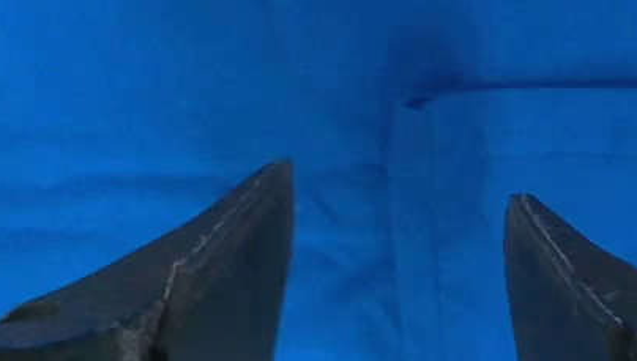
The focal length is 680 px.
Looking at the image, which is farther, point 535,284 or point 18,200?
point 18,200

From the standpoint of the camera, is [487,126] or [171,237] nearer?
[171,237]

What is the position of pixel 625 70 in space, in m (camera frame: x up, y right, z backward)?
(0.027, 0.075, -0.157)

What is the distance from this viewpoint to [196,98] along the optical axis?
17.6cm

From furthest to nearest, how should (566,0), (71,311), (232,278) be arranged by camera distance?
(566,0)
(232,278)
(71,311)

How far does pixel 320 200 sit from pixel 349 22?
0.156ft

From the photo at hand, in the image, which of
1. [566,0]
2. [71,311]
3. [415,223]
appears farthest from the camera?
[415,223]

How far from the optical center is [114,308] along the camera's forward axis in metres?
0.086

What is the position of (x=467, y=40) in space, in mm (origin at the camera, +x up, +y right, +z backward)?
(34, 36, -160)

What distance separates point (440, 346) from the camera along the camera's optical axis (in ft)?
0.632

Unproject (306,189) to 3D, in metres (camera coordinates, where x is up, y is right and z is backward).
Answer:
(-0.002, -0.002, -0.181)

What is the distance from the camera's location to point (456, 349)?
19.2 cm

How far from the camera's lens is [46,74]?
0.180 metres

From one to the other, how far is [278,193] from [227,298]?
4.2cm

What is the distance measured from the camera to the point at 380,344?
195 mm

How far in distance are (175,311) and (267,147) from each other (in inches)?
3.77

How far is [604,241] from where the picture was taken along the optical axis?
17.3 centimetres

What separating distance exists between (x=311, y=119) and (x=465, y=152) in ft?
0.131

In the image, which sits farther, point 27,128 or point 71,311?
point 27,128

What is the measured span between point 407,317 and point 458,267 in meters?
0.021

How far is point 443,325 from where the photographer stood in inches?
7.47

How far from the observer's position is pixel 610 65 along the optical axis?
15.7cm

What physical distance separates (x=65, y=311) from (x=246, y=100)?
0.096m
